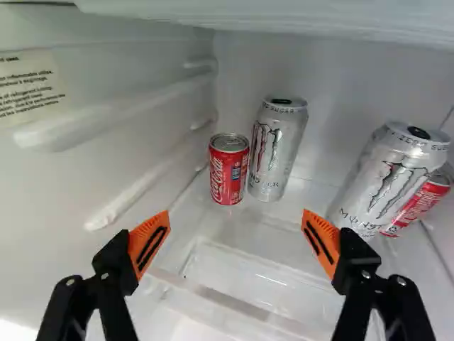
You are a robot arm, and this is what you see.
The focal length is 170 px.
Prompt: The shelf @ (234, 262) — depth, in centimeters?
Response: 36.8 centimeters.

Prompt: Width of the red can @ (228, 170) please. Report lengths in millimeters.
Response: 52 millimeters.

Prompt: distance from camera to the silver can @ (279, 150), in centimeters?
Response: 21.8 centimeters.

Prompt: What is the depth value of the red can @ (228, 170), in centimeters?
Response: 22.2 centimeters.

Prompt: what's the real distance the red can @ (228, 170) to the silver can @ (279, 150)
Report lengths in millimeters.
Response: 70 millimeters.

